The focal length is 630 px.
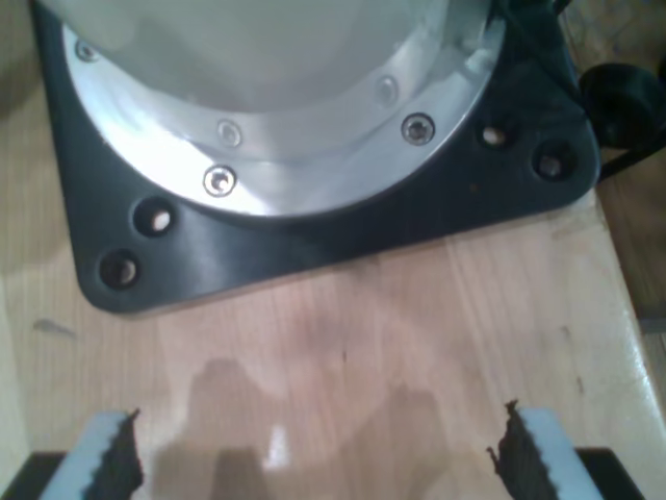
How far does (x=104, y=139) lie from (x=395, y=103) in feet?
0.257

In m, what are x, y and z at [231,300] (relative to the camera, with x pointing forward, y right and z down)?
(0.178, -0.029, 0.013)

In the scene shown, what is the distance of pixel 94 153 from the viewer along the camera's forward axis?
182 mm

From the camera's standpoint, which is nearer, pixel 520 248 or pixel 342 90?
pixel 342 90

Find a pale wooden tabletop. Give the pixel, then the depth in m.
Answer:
(416, 334), 0.172 m

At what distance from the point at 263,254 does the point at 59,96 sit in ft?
0.250

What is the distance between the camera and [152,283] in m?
0.176

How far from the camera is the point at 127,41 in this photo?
0.114m

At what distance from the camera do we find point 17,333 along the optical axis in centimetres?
18.2

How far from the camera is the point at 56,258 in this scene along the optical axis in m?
0.185

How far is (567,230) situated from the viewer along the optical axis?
0.172 metres

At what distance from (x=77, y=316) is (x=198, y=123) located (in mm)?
67

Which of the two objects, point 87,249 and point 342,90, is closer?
point 342,90

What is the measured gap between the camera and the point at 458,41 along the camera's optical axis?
0.163 metres

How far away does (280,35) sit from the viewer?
115 millimetres

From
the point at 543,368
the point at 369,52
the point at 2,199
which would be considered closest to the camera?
the point at 369,52

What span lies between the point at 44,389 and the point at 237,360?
2.18 inches

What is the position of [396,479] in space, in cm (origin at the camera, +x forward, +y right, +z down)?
(16.8, 1.6, 5.9)
